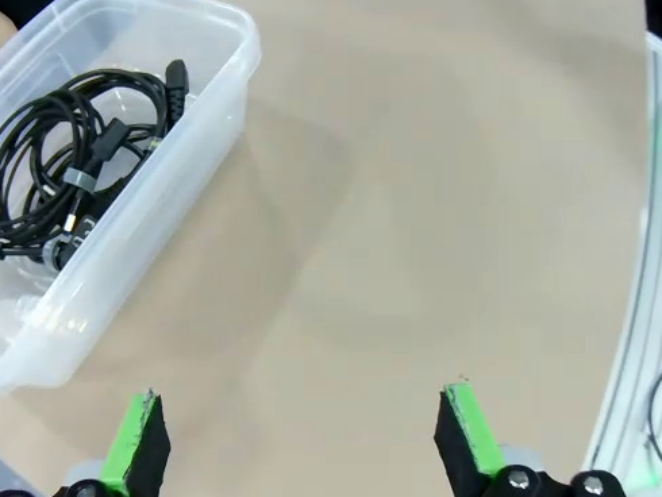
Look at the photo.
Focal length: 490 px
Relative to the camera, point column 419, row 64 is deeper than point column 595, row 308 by 9.7 cm.
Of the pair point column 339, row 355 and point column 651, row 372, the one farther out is point column 651, row 372.
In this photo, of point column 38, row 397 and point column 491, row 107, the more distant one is point column 491, row 107.
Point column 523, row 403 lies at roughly 35.4 cm from the camera.
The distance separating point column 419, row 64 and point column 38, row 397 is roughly 47.9 cm.
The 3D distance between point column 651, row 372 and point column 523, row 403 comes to 31.3 cm.
